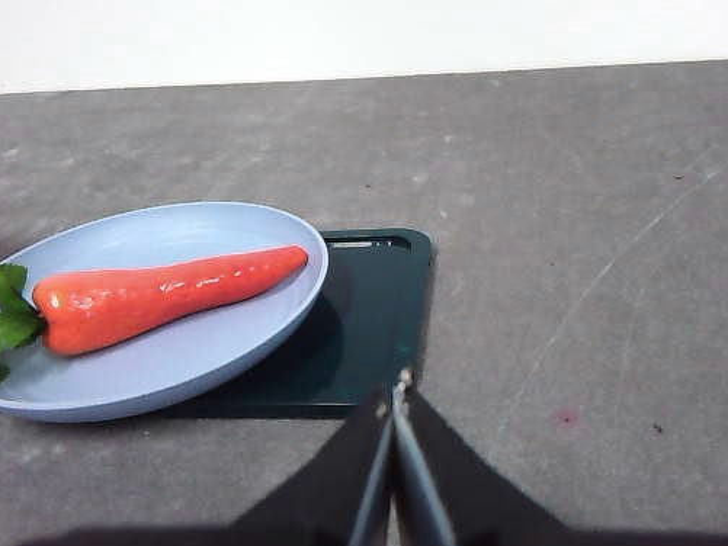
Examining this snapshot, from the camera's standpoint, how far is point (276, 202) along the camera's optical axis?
50.4 centimetres

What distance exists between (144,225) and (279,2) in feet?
1.312

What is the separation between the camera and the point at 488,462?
27.0cm

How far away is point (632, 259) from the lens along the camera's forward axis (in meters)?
0.382

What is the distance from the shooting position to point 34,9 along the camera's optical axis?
77.9 centimetres

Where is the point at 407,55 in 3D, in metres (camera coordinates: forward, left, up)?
(0.733, -0.049, 0.243)

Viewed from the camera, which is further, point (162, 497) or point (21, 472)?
point (21, 472)

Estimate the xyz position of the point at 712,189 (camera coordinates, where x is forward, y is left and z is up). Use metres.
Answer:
(0.441, -0.239, 0.057)

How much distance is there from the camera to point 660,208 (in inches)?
16.86

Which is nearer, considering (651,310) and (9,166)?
(651,310)

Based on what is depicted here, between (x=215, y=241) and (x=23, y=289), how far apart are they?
0.363 ft

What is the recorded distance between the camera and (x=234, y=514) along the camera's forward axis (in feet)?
0.868

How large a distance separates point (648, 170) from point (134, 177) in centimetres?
41.8

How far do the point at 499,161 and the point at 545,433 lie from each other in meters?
0.291

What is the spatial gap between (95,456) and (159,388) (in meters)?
0.048

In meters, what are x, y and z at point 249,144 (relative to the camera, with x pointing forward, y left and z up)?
(0.613, 0.106, 0.119)

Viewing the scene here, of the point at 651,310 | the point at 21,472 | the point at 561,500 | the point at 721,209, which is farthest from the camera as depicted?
the point at 721,209

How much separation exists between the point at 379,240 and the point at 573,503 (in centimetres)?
21.9

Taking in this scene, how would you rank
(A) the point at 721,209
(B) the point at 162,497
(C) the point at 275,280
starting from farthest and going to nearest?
(A) the point at 721,209 → (C) the point at 275,280 → (B) the point at 162,497

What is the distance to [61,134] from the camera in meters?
0.688

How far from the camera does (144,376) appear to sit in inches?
13.00

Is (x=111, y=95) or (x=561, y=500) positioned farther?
(x=111, y=95)

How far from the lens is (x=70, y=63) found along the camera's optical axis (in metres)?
0.810
